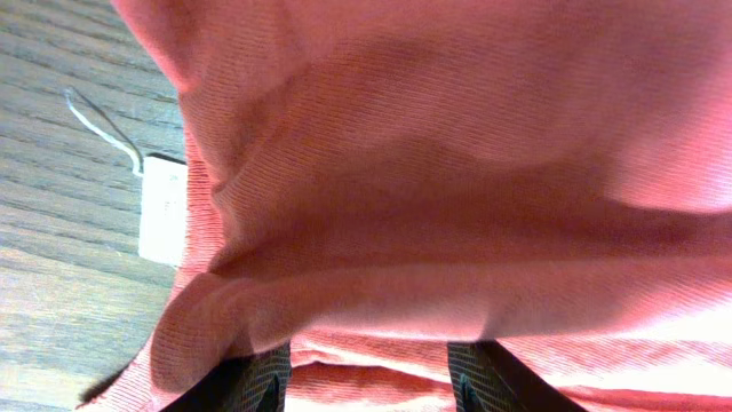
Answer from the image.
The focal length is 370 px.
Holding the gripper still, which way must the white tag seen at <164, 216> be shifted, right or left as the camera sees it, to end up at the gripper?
right
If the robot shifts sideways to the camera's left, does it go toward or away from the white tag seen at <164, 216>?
toward
